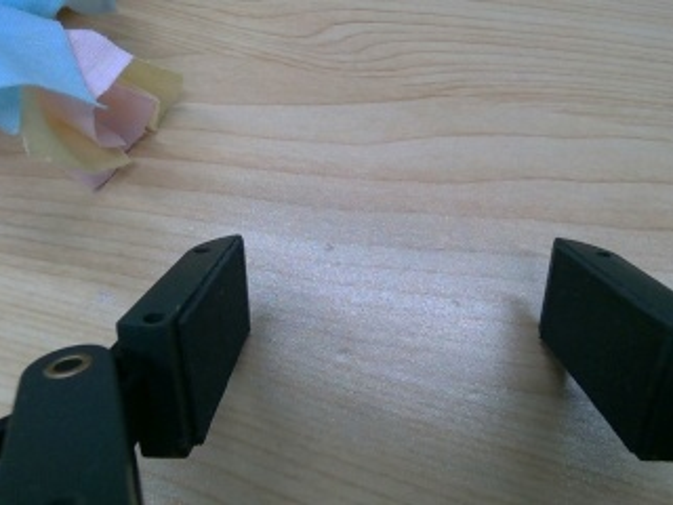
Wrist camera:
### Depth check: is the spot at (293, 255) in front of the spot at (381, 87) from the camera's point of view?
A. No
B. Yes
B

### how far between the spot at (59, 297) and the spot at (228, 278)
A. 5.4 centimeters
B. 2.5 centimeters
A

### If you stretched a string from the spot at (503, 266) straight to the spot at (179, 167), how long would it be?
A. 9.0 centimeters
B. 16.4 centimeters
A

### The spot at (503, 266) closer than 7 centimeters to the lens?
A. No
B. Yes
A

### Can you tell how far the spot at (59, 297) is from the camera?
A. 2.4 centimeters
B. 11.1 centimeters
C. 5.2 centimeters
B

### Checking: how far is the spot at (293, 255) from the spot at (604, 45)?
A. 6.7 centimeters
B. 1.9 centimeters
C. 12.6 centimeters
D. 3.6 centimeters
C

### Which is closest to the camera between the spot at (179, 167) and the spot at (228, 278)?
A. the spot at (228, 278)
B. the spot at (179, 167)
A

